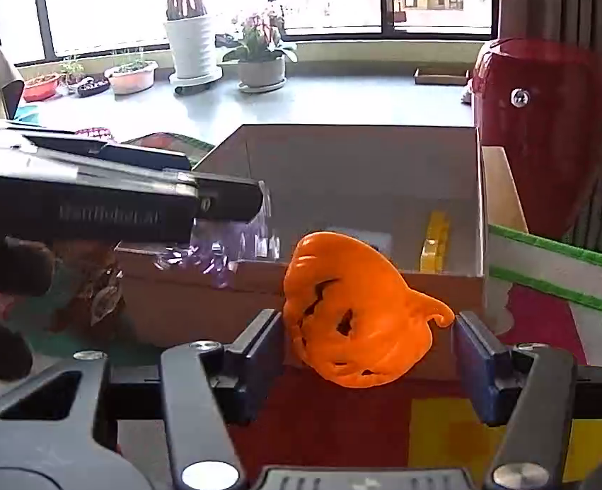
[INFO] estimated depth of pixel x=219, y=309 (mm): 276
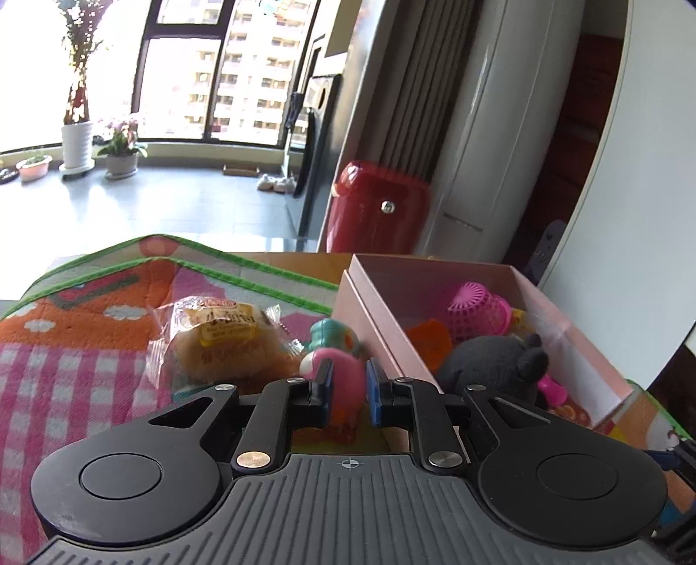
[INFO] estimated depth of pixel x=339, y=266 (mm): 383
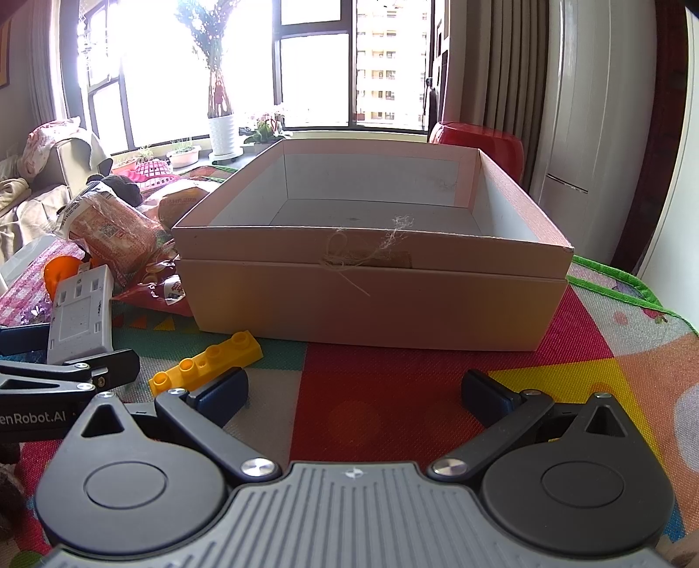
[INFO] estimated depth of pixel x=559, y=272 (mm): 120
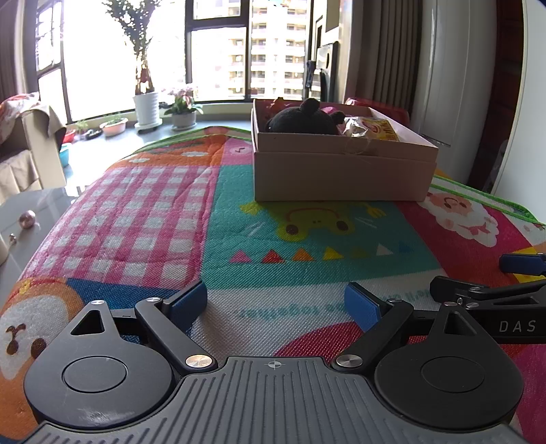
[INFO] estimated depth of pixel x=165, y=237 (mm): 199
